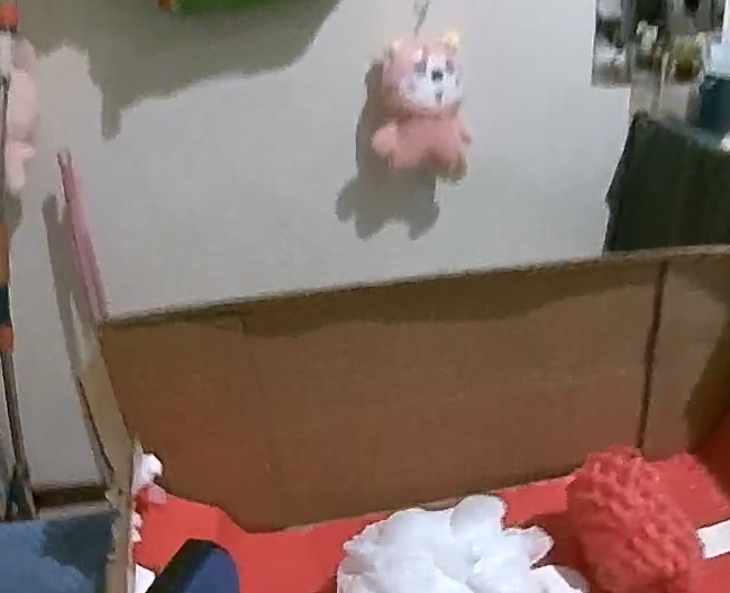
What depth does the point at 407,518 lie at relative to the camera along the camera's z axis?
0.270m

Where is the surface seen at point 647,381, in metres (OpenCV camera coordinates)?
(0.155, 0.046, 0.358)

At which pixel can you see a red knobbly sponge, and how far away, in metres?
(630, 529), 0.289 metres

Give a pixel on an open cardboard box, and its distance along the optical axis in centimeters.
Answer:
(450, 379), 33.7 centimeters

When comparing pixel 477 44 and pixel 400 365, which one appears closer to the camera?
pixel 400 365

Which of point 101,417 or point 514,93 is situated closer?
point 101,417

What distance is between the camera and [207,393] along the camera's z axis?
1.045ft

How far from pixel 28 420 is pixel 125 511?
1.208 metres

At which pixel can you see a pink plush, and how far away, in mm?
[421, 101], 1091 mm

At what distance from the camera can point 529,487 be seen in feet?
1.221

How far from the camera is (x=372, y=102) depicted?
1.180m

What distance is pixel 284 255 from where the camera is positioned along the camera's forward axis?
1.274 metres

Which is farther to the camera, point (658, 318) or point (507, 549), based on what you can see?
point (658, 318)

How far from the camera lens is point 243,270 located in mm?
1273

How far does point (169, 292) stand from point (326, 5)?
0.580 meters

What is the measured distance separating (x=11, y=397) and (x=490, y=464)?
3.216ft

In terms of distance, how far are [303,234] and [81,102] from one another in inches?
18.61

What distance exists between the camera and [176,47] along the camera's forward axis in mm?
1083

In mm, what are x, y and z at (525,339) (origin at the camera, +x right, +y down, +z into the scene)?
(78, 21, 334)

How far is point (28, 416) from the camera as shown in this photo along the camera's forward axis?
1.314 m
